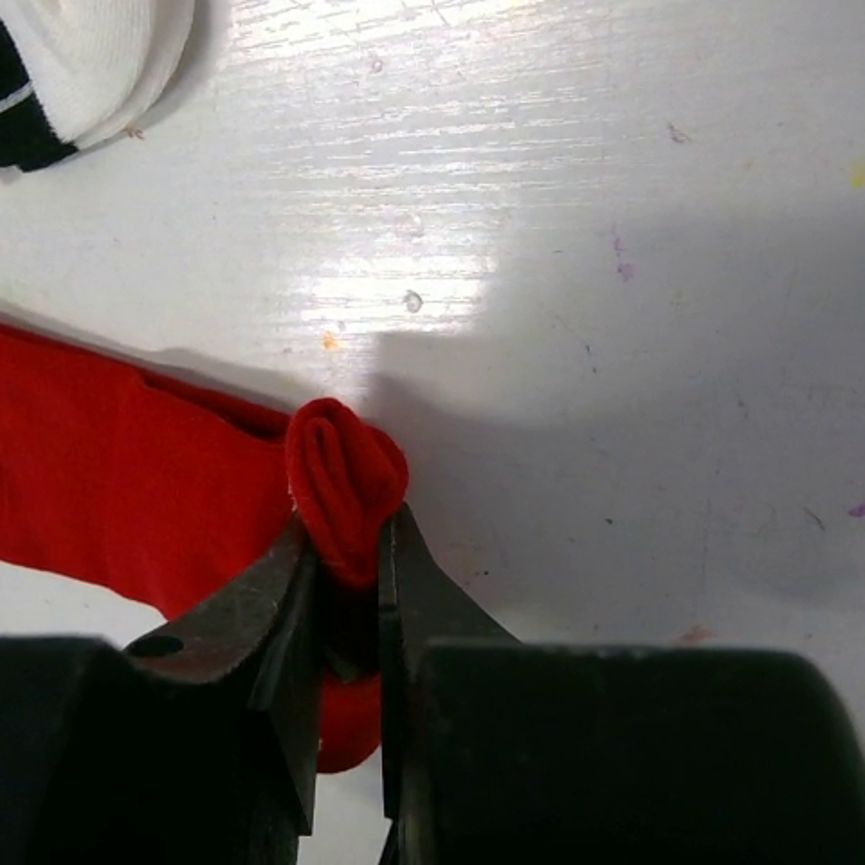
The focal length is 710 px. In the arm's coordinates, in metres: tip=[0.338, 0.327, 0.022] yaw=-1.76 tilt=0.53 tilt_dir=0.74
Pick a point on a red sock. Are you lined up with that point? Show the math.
Red sock: pixel (109, 473)
Going straight down, the gripper lands at: (378, 490)
Error right in the image ≈ -0.069 m
Error up in the image ≈ -0.008 m, ignoring height (the point only appears above the landing spot because of the viewpoint)
Image right, in the arm's axes = (cos(yaw), sin(yaw)) = (cos(-1.76), sin(-1.76)) = (-0.188, -0.982)
Image up, in the arm's axes = (-sin(yaw), cos(yaw)) = (0.982, -0.188)
Move = error right × image right + error up × image up = -0.069 × (-0.188, -0.982) + (-0.008) × (0.982, -0.188) = (0.005, 0.069) m
Target = tip + move = (0.338, 0.327) + (0.005, 0.069) = (0.343, 0.396) m
Length of the move = √(0.005² + 0.069²) = 0.069 m
Lined up (within 0.02 m)? 0.069 ≥ 0.02, so no
